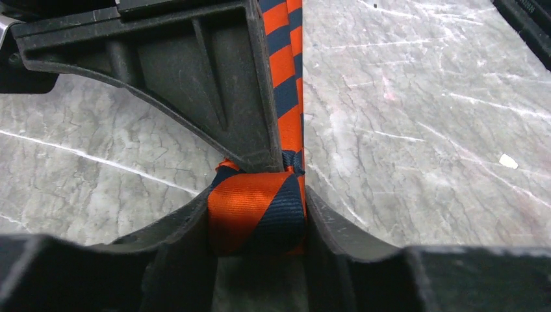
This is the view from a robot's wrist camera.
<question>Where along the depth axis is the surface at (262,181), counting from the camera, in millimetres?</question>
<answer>112</answer>
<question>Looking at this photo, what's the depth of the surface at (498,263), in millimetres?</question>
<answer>33</answer>
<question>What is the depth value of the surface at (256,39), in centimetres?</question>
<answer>10.9</answer>
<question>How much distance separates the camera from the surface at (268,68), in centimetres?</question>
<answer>12.5</answer>
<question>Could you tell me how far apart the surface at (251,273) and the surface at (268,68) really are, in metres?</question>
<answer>0.096</answer>
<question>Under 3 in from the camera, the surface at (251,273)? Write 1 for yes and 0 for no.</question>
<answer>0</answer>
